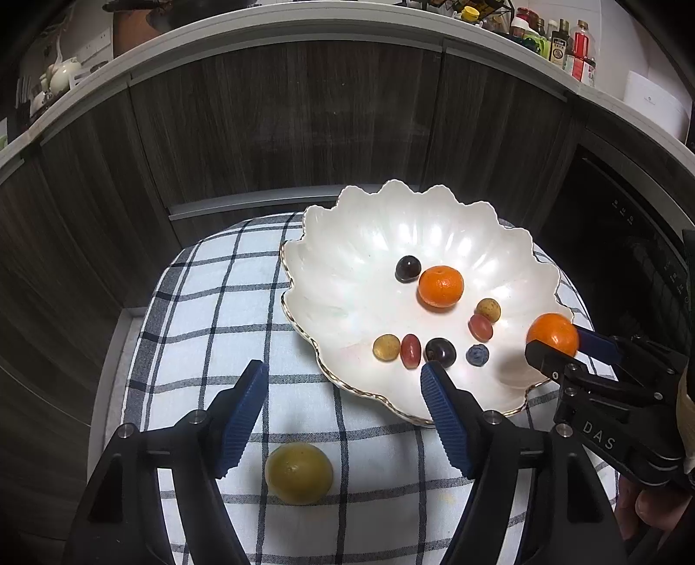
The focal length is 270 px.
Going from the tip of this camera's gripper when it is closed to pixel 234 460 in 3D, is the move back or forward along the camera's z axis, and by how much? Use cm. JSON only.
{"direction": "back", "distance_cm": 6.5}

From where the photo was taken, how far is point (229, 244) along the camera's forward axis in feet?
1.077

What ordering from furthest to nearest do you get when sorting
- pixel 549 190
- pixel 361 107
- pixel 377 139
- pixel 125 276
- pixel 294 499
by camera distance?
pixel 125 276 → pixel 549 190 → pixel 377 139 → pixel 361 107 → pixel 294 499

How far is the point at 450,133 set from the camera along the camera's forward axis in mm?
442

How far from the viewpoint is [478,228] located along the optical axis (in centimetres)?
29.8

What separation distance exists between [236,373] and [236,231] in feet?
0.693

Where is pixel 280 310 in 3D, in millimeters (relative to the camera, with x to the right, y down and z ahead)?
(-65, 14, 266)

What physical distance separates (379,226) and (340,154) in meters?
0.257

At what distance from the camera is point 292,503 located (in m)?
0.137

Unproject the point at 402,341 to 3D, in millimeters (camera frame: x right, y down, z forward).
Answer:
(51, 40, 229)

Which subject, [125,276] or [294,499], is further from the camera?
[125,276]

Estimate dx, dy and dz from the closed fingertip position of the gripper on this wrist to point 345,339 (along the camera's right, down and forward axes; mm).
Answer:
(1, 3, 103)

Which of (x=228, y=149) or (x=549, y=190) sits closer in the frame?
(x=228, y=149)

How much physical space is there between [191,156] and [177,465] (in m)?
0.557

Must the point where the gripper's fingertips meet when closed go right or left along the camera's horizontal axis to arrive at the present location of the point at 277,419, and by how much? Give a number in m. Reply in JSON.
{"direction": "left", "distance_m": 0.054}

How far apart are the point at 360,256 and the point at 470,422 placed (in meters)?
0.250

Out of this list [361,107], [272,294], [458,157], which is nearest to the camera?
[272,294]

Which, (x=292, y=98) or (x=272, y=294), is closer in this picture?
(x=272, y=294)

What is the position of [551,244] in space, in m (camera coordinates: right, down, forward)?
(0.580, -0.146, 0.571)

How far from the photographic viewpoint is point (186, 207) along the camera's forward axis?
506mm

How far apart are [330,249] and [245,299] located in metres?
0.106

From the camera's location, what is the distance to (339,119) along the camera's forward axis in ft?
1.359

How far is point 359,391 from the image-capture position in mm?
158

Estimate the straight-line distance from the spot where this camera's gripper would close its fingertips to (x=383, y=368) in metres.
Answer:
0.102

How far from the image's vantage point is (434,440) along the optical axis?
189mm

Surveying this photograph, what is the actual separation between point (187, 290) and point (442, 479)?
325 millimetres

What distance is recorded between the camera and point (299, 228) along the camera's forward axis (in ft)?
1.152
